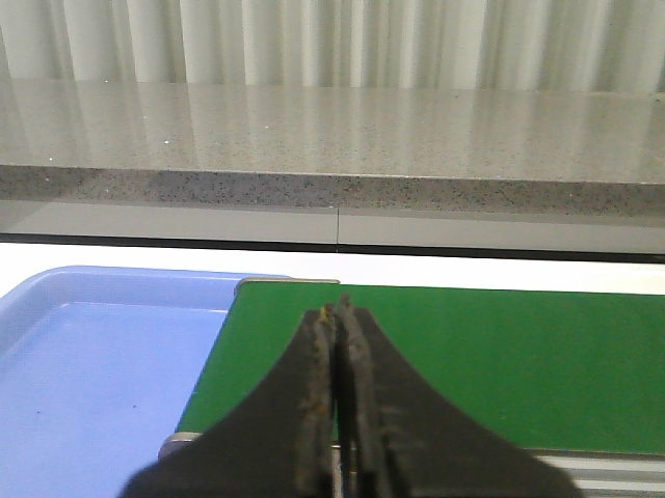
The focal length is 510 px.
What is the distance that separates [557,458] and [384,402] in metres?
0.212

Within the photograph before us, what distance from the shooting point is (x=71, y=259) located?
1.787 ft

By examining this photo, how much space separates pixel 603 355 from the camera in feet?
1.033

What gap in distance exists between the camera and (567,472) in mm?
251

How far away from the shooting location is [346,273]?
0.530 meters

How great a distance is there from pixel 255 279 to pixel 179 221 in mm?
221

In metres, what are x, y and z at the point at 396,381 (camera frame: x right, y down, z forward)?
(0.010, 0.026, 0.084)

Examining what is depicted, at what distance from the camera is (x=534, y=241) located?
22.35 inches

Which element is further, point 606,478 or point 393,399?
point 606,478

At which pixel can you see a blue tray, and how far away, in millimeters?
(95, 363), 387 millimeters

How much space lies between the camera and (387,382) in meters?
0.084

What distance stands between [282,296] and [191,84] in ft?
2.497

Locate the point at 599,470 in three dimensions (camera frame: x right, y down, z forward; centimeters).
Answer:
(12.6, 11.6, 24.4)

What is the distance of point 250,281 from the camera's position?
377 millimetres

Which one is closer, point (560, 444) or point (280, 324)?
point (560, 444)

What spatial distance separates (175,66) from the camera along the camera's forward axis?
1023 mm

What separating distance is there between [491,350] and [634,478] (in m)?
0.096

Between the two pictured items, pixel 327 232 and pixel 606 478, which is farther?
pixel 327 232
